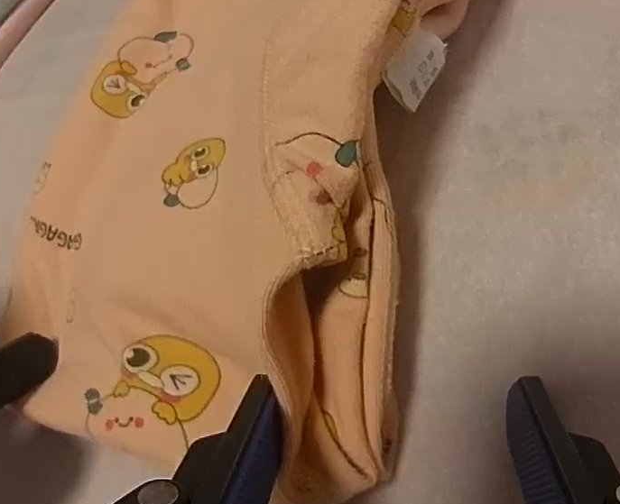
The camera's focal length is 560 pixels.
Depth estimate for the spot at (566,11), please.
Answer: ~16.0cm
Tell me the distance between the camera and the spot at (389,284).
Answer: ~12.2cm
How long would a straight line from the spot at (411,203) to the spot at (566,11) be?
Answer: ~8.8cm
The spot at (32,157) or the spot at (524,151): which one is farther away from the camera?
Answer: the spot at (32,157)
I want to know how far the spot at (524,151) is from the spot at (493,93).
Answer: ~2.6cm
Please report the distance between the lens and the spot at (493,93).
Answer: ~15.7cm
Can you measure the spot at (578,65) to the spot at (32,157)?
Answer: ~29.1cm
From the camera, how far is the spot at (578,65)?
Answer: ~14.7cm
